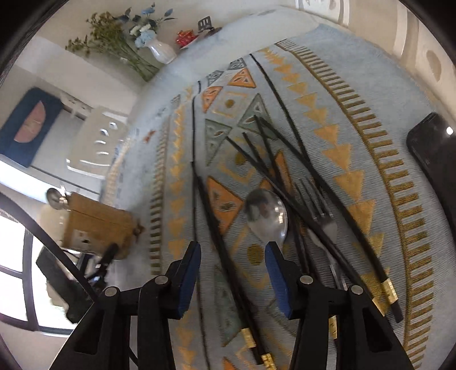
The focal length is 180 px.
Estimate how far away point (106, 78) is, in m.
0.513
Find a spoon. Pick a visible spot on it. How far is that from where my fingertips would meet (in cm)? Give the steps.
Where the fingertips would meet: at (229, 250), depth ~ 12.9 cm
Spoon: at (265, 211), depth ~ 14.6 cm
Forward = object depth - fingertip depth = 14.6 - 12.9 = 1.7 cm
Right of the fingertips ~ 3.0 cm
Down from the fingertips ~ -2.9 cm
Straight-line distance = sqrt(forward**2 + right**2 + down**2) = sqrt(1.7**2 + 3.0**2 + (-2.9)**2) = 4.5 cm
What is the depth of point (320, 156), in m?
0.137
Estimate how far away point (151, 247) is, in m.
0.224
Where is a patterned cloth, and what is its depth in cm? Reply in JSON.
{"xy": [353, 106], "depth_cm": 12.6}
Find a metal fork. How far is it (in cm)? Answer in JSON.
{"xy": [319, 208], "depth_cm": 12.7}
